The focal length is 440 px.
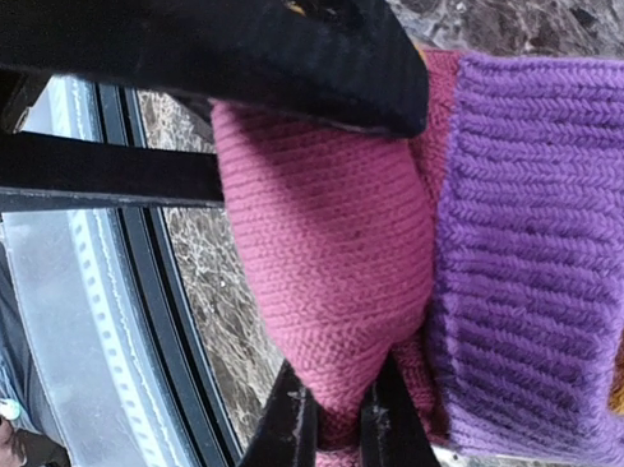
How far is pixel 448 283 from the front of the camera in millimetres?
71

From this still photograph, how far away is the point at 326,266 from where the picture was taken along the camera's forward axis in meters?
0.064

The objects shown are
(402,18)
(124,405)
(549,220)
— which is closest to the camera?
(549,220)

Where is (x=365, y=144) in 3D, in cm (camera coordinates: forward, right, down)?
(6.3, 0.8, -1.3)

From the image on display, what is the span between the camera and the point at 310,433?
59mm

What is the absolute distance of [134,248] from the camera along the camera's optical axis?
0.193 metres

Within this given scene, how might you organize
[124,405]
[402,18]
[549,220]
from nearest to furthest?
1. [549,220]
2. [402,18]
3. [124,405]

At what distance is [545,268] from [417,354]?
29 mm

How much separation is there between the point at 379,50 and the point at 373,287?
35 millimetres

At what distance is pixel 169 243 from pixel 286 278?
0.117 meters

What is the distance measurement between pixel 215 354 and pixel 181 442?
0.260ft

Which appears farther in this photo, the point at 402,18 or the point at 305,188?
the point at 402,18

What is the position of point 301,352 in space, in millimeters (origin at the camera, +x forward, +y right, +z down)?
(67, -2, 19)

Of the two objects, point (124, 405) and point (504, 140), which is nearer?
point (504, 140)

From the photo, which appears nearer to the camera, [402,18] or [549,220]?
[549,220]

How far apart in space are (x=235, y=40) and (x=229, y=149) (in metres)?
0.029

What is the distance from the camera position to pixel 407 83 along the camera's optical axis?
0.062 m

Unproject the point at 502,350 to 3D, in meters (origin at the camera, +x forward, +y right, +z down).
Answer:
(0.062, 0.029, 0.019)

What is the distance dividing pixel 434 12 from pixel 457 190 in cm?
4.0

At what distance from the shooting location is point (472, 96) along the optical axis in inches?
2.72

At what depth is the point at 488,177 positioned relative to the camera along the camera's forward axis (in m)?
0.066

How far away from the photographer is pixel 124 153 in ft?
0.235

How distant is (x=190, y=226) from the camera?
155mm
